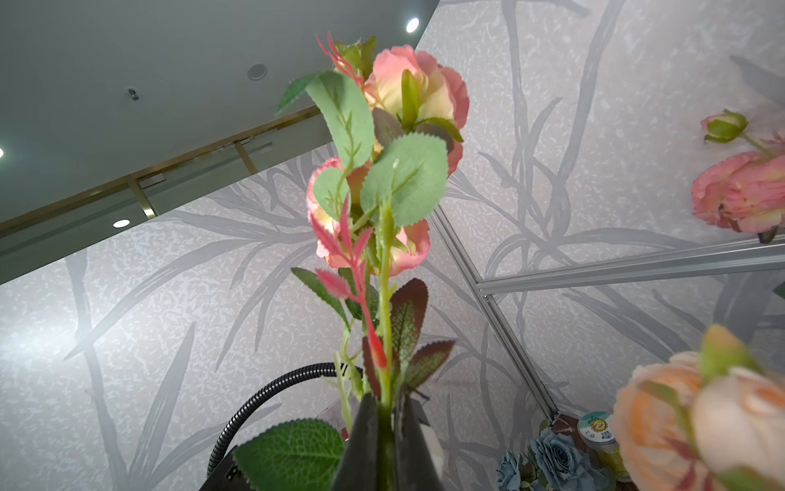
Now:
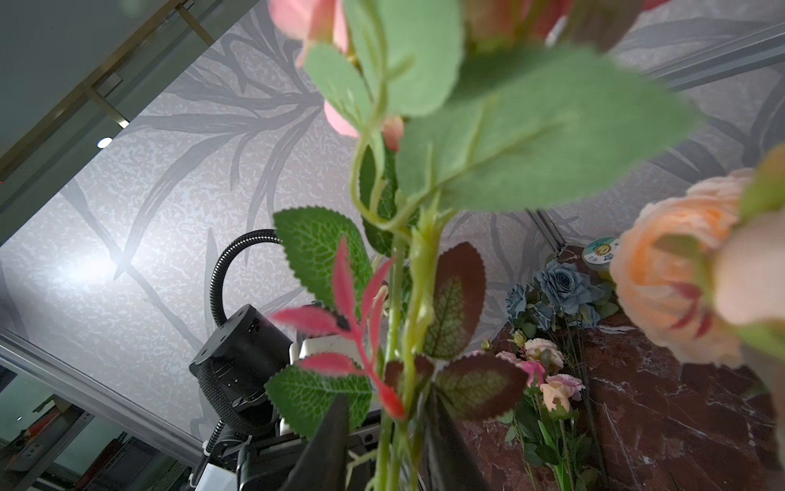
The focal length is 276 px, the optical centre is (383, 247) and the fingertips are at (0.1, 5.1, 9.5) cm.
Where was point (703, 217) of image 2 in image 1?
[688, 386]
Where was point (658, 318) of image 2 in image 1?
[662, 488]
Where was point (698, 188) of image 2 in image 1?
[679, 358]
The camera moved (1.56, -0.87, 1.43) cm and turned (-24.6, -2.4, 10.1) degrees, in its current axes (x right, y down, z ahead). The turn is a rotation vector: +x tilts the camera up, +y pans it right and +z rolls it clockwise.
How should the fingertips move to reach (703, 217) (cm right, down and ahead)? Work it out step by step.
Match in image 1: (688, 386)
Lens distortion: small
With the camera's turn undone = (688, 386) rotated by (24.6, 2.4, -10.1) degrees = (699, 208)
Parallax in y = 208 - 217 = -9 px, too small to triangulate
Depth by eye ≈ 10.8 cm
Right of the camera = (x - centre x) * depth / focal length = (703 - 383) * 10.8 / 276 = 12.5 cm
Down from the camera = (y - centre y) * depth / focal length = (217 - 247) * 10.8 / 276 = -1.2 cm
Offset = (right, down, depth) - fingertips = (12.5, -1.2, 10.8) - (0.1, 5.1, 9.5) = (12.4, -6.3, 1.3) cm
Would closing now pinch that exact spot? no
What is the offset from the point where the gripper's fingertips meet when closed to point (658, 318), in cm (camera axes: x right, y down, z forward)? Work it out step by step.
Match in image 1: (662, 488)
Lens distortion: small, but non-square pixels can throw off triangulation
Depth by eye ≈ 11.9 cm
Right of the camera ≈ 11.9 cm
Down from the camera ≈ 2.9 cm
Offset = (right, down, depth) - fingertips = (11.9, 2.9, 11.9) - (0.1, 5.1, 9.5) = (11.8, -2.2, 2.4) cm
Would closing now pinch that exact spot? no
